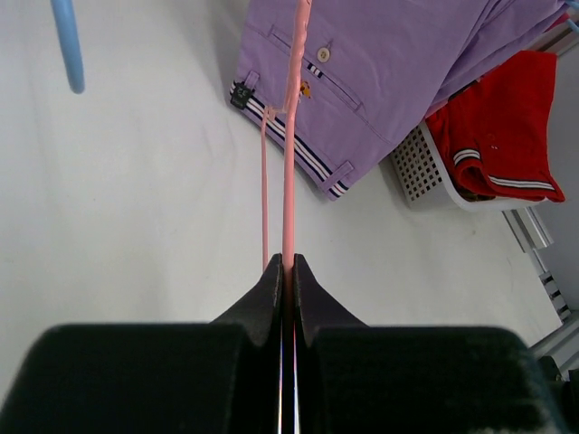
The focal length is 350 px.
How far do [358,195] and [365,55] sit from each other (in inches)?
8.01

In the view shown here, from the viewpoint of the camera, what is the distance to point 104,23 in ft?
1.41

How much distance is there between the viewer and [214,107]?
1.496ft

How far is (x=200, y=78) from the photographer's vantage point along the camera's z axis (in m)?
0.46

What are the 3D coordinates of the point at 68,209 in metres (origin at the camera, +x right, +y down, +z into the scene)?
(-0.214, -0.010, 0.335)

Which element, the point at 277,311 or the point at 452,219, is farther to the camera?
the point at 452,219

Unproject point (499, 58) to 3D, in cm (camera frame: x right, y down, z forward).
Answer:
(18.1, -14.1, 30.5)

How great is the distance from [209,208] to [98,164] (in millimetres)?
122

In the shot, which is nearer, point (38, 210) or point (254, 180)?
point (38, 210)

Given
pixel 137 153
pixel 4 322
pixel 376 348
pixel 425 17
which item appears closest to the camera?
pixel 376 348

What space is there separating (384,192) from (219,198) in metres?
0.26

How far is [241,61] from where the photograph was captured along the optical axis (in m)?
0.43

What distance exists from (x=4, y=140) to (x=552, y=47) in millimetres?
756

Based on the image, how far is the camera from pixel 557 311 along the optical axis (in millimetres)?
659

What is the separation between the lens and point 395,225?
525 mm

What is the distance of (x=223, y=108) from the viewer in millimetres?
461

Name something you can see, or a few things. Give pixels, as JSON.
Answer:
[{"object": "thin pink hanger", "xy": [291, 136]}]

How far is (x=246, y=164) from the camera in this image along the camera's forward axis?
0.45 m
